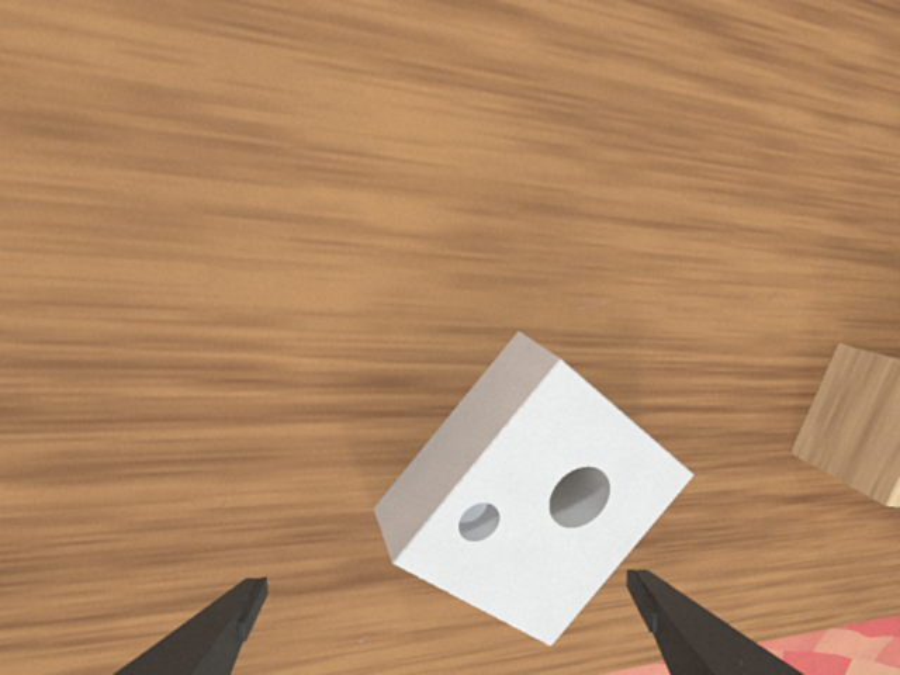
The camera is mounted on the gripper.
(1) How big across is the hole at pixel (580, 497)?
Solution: 2 cm.
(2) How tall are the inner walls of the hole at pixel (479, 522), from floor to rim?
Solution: 1 cm.
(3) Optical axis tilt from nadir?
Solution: 25°.
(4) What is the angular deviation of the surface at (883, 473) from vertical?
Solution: 0°.
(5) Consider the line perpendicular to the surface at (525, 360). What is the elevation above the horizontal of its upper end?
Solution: 0°.
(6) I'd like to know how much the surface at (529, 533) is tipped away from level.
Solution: 0°.
